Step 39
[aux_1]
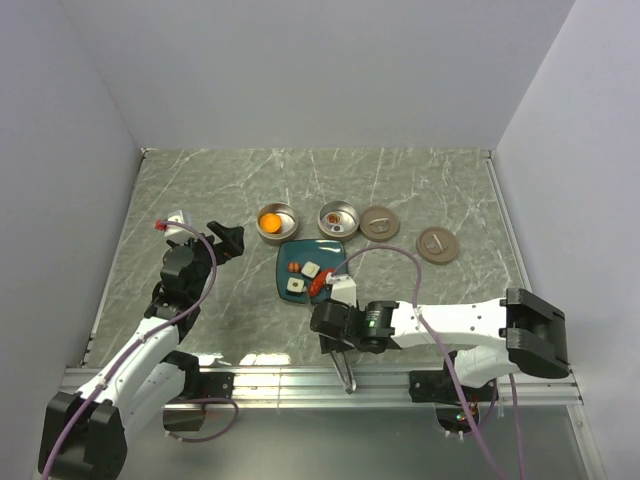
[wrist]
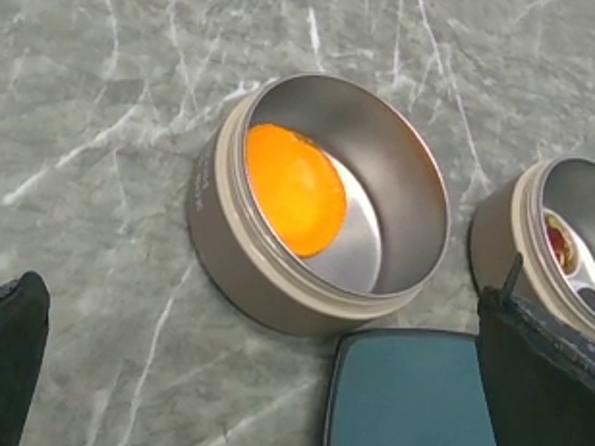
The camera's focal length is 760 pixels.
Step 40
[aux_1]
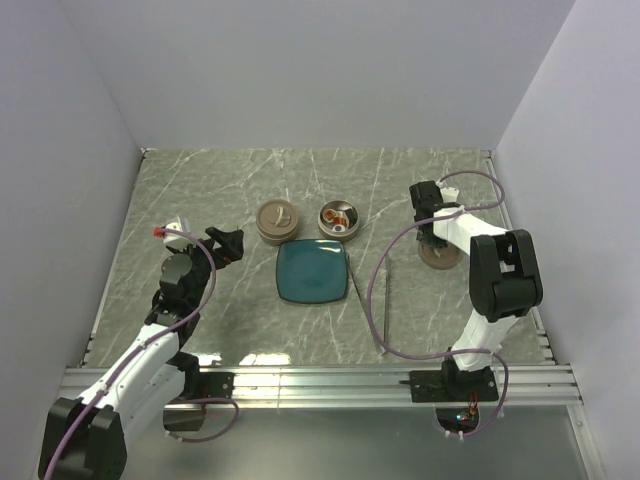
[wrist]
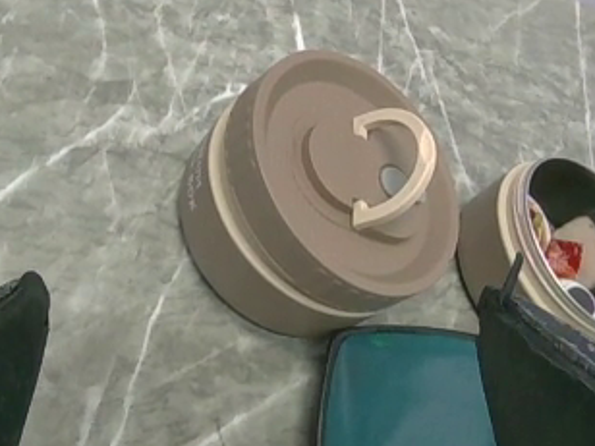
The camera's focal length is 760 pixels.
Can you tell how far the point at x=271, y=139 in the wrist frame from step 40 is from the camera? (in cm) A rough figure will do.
31 cm.

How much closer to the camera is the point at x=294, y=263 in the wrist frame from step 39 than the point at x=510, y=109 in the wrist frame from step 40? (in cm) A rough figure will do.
24 cm.

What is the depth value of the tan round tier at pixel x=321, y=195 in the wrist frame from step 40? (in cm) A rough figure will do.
31 cm.

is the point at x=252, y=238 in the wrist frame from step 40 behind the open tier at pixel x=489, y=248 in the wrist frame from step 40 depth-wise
No.

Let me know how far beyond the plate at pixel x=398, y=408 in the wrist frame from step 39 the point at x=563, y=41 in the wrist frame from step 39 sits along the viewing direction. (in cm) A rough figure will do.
25 cm.

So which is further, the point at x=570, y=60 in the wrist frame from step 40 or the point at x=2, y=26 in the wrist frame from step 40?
The point at x=570, y=60 in the wrist frame from step 40.

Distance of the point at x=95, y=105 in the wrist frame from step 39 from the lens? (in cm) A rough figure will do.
34 cm.

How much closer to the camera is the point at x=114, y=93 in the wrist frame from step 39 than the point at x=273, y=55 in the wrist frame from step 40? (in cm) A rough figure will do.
8 cm.

